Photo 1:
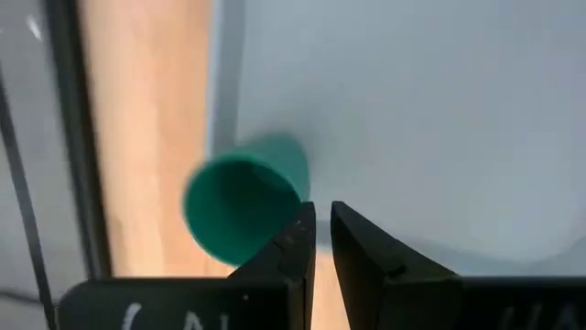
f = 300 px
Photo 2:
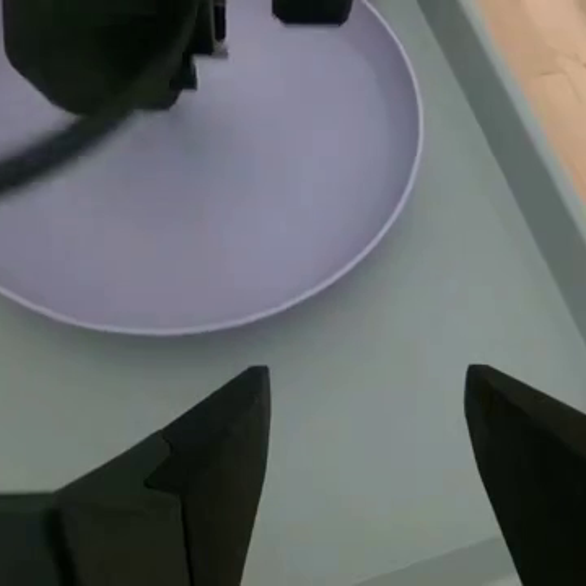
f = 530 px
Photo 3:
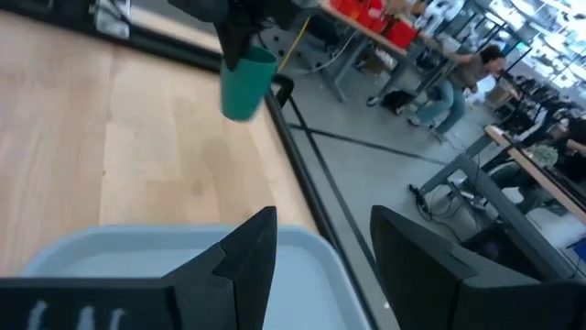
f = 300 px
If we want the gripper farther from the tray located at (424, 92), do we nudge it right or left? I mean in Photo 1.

Left

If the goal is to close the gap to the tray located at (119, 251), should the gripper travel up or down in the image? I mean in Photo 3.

Down

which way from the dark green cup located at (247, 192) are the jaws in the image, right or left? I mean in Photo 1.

Right

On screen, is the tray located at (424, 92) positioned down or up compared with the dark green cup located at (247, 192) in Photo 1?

Up

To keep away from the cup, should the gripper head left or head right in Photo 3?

Right

